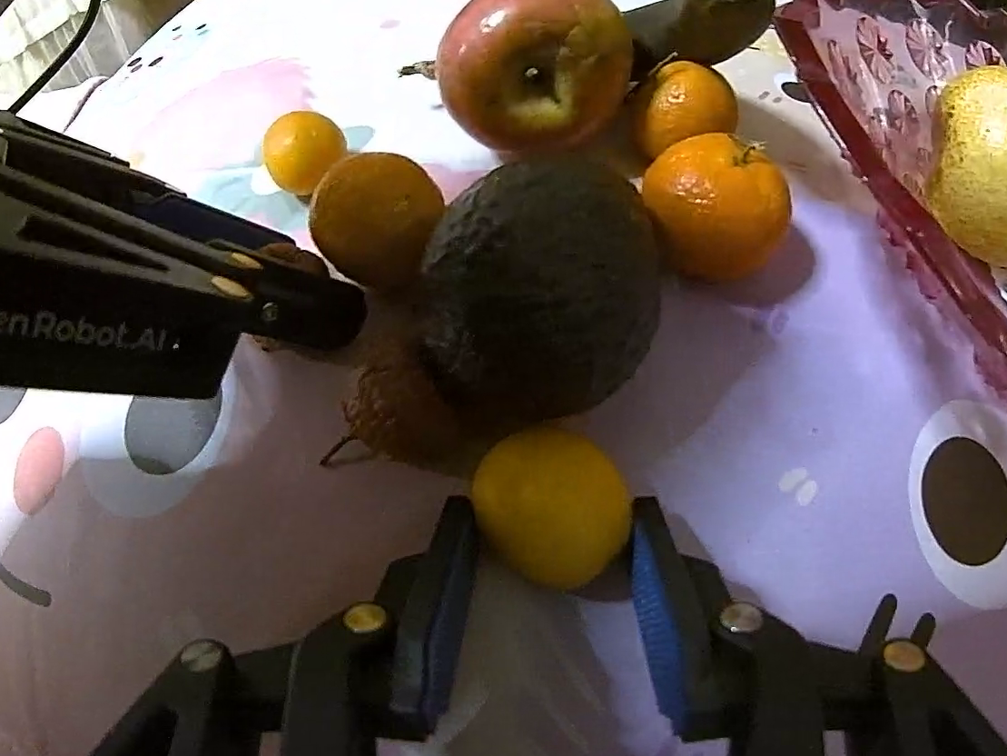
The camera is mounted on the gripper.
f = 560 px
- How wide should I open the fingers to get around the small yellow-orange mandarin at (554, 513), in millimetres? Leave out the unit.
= 30
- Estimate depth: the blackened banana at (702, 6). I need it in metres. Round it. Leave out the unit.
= 0.12
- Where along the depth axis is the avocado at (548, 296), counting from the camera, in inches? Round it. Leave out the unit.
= 4
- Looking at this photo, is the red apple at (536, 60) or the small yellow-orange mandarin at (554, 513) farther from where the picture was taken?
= red apple
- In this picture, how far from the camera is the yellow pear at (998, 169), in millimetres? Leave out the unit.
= 125
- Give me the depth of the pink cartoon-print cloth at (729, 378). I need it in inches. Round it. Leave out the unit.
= 6
